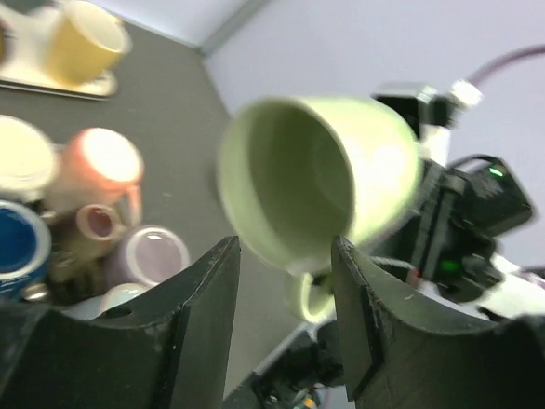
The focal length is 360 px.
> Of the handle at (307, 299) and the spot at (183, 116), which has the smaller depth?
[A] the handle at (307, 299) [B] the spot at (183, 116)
A
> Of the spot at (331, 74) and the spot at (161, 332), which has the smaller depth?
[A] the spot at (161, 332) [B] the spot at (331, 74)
A
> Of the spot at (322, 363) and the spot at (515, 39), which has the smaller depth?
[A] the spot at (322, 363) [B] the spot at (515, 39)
A
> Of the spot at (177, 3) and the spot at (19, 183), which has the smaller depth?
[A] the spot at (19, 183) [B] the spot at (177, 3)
A
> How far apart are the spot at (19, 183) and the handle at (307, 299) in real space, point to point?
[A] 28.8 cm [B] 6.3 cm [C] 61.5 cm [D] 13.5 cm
A
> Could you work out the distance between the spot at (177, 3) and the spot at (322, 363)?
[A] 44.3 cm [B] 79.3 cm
B
